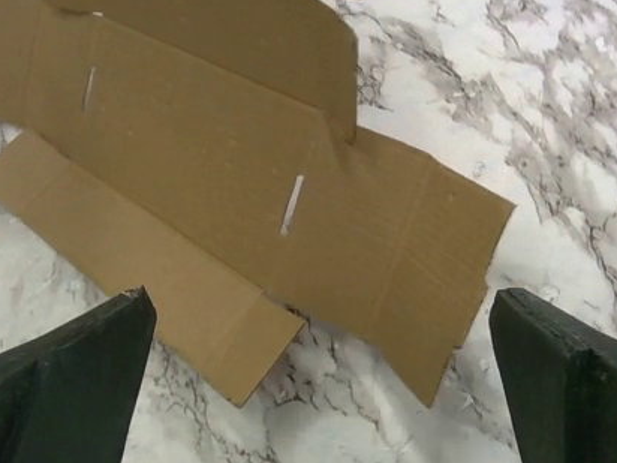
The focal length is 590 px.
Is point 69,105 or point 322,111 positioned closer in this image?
point 322,111

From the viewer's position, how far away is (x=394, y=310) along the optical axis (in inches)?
9.54

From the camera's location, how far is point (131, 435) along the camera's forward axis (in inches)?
11.29

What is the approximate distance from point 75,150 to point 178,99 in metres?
0.094

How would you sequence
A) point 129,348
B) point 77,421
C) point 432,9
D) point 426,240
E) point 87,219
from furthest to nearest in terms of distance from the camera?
1. point 432,9
2. point 87,219
3. point 426,240
4. point 129,348
5. point 77,421

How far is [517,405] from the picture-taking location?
4.97 inches

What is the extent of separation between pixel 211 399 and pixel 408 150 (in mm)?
154

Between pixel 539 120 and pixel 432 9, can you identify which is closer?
pixel 539 120

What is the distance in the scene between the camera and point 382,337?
9.84 inches

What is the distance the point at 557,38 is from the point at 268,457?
0.323 meters

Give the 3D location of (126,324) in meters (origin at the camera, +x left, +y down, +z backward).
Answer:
(0.040, 0.020, -0.131)

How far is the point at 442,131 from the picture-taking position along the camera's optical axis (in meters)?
0.359

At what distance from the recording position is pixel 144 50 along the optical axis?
1.045 feet

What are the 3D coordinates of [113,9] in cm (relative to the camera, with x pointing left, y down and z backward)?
(10.6, -12.1, -32.6)

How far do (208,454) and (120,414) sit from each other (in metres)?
0.162

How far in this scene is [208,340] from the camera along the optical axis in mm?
274

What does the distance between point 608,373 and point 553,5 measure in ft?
1.280

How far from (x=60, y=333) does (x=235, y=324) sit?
0.534 feet

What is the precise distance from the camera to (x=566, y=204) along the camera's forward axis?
1.050ft

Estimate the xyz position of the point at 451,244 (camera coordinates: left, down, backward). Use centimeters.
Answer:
(-5.4, 0.5, -21.9)

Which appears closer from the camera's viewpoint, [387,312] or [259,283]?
[387,312]

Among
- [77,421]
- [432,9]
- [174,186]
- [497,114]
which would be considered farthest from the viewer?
[432,9]

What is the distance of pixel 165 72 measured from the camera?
1.018 ft
